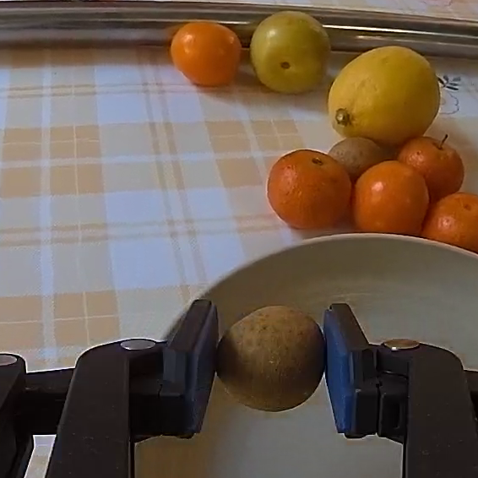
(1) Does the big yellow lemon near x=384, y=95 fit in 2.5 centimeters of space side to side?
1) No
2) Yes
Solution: 1
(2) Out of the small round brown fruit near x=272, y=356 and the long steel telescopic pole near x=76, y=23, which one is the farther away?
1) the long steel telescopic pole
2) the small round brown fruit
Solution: 1
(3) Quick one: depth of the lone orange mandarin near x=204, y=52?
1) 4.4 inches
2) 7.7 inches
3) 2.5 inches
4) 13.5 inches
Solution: 4
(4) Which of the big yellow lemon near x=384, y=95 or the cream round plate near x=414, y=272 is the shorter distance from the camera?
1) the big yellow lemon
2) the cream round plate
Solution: 2
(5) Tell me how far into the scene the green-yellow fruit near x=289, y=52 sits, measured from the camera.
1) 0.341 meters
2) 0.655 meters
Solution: 1
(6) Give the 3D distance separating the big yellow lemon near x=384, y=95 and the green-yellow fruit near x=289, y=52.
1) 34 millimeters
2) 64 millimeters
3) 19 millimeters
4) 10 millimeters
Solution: 2
